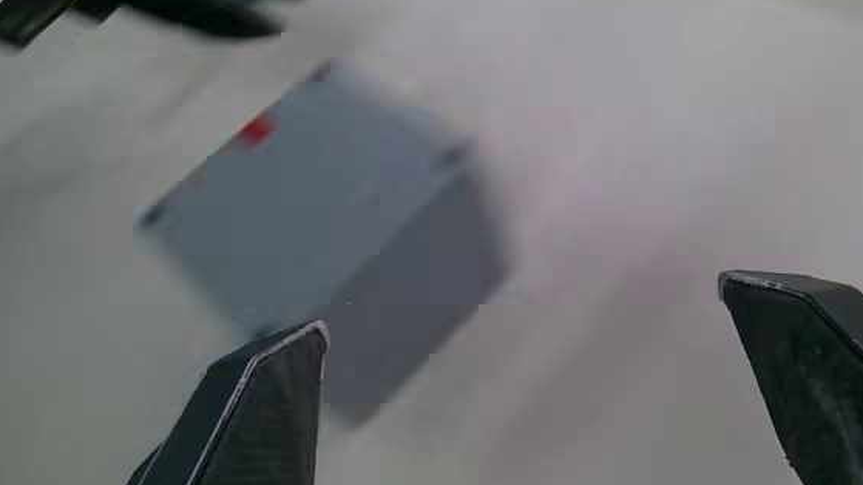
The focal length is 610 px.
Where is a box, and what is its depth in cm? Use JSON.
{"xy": [326, 218], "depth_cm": 15.7}
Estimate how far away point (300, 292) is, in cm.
14.8
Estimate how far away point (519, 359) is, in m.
0.19
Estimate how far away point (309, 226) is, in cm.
15.6
